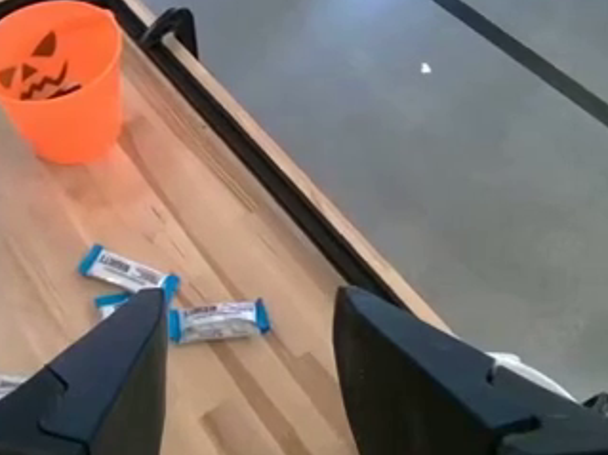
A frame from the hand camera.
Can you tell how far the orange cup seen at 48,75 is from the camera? 0.658 meters.
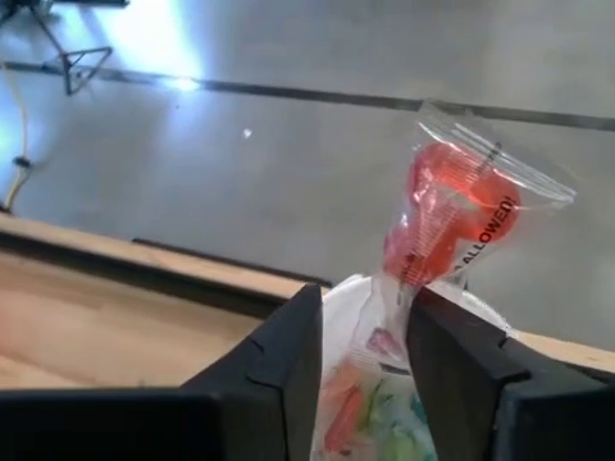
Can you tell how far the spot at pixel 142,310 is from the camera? 0.405 meters.
